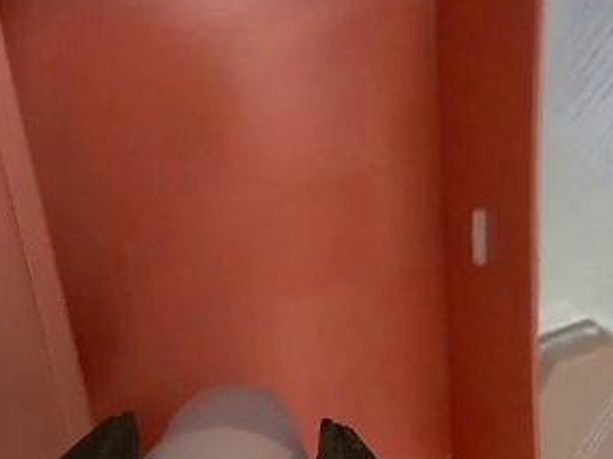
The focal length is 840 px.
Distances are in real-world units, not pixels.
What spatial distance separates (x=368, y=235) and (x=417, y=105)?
0.138ft

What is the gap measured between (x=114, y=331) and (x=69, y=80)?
78mm

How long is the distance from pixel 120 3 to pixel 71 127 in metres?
0.038

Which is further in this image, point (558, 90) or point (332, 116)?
point (558, 90)

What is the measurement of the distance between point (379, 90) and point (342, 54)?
0.60 inches

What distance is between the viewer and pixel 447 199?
10.22 inches

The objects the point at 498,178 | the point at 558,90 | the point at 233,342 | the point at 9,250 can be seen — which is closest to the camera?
the point at 9,250

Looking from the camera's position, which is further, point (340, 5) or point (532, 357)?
point (340, 5)

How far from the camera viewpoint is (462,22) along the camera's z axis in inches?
9.14

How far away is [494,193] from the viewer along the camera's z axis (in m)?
0.221

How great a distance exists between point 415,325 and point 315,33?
0.317 ft

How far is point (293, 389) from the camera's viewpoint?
27.7 centimetres

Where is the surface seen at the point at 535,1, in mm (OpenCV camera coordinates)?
(49, -49, 190)

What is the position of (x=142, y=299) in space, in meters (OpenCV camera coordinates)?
(-0.052, 0.022, 0.263)

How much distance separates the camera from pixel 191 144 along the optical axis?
25.5 cm

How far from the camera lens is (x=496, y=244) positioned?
8.76 inches

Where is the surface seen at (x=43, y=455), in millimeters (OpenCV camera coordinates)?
(-61, 52, 187)

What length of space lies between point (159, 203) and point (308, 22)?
6.9 cm

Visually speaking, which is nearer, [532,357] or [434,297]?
[532,357]

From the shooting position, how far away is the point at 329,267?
26.9 cm

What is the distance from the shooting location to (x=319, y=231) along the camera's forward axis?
10.48 inches

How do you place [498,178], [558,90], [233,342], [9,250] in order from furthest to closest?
[558,90] > [233,342] > [498,178] > [9,250]

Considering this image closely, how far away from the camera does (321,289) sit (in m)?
0.270
